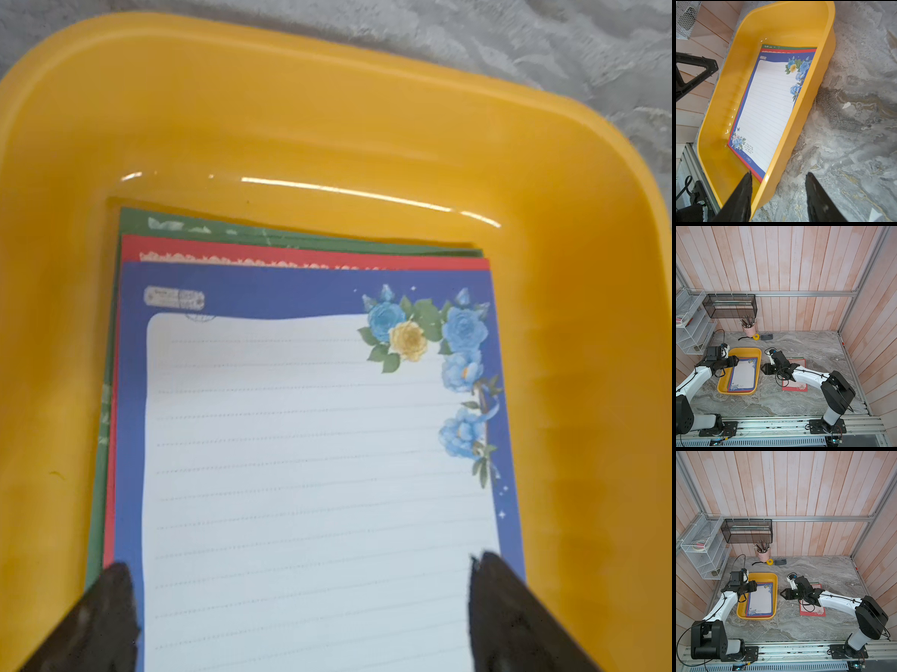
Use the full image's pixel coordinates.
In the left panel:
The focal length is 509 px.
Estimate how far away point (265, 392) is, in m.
0.209
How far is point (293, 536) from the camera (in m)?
0.200
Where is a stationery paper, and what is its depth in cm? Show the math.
Pixel: (313, 453)
Opposite edges: (105, 470), (514, 470)
Apparent span = 514 - 105 = 409 px
Real span ≈ 17.3 cm
Depth = focal length × real span / apparent span = 509 × 17.3 / 409 = 21.5 cm
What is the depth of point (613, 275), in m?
0.211
